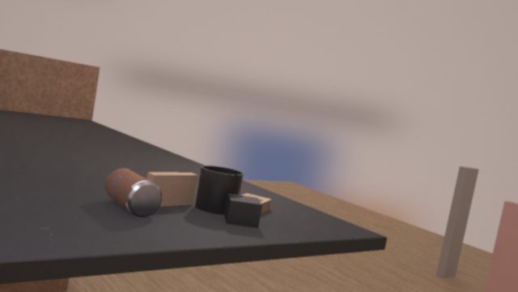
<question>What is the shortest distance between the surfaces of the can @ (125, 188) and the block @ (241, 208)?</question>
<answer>13.0 centimeters</answer>
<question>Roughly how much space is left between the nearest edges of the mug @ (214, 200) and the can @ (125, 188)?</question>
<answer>11.8 centimeters</answer>
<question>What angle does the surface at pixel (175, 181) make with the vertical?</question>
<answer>0 deg</answer>
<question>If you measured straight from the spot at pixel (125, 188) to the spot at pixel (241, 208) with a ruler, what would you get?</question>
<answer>22.2 centimeters</answer>
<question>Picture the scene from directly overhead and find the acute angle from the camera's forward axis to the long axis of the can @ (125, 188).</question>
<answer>38 deg</answer>
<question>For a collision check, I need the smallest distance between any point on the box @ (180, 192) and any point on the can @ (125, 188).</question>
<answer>0.7 centimeters</answer>
